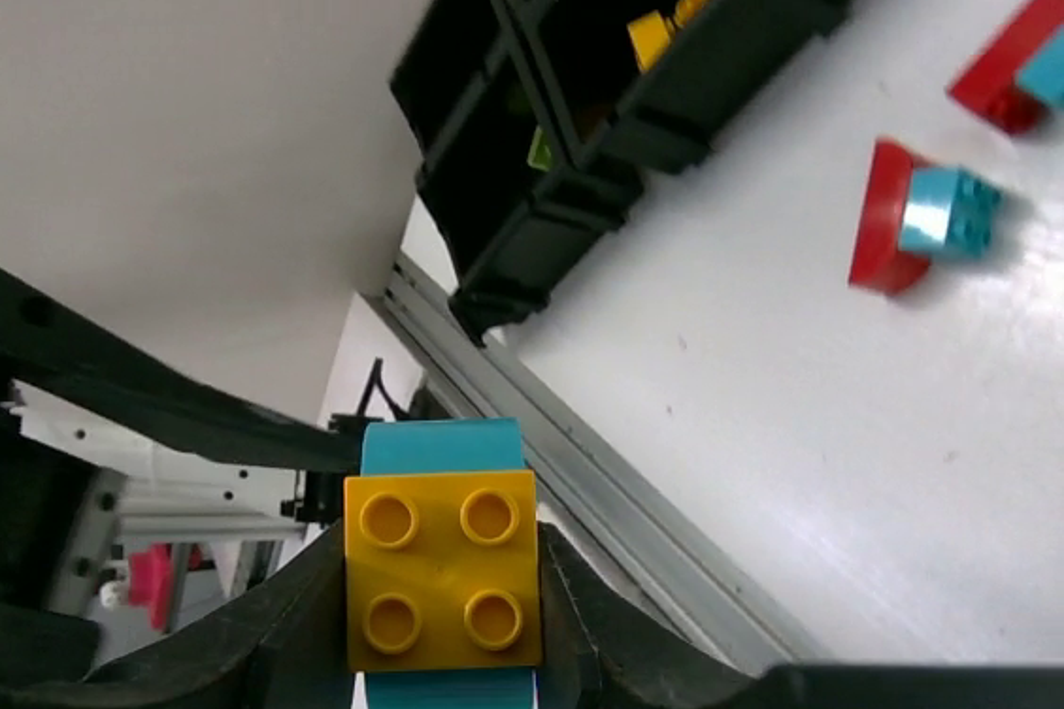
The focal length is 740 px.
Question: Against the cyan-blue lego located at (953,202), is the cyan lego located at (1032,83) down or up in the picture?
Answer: Up.

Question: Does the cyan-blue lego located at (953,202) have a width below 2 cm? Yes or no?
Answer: No.

